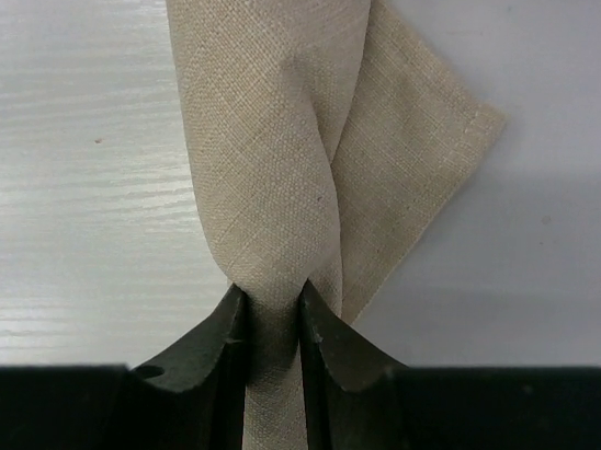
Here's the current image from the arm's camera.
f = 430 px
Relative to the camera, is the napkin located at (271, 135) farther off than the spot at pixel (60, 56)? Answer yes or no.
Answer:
no
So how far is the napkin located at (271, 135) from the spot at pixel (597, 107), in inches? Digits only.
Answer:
3.9
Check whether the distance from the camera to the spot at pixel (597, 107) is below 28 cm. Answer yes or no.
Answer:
yes
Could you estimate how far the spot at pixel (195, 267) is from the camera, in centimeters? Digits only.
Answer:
16.1
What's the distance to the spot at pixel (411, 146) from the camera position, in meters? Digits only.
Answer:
0.142
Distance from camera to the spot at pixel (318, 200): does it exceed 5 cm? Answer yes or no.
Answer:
yes
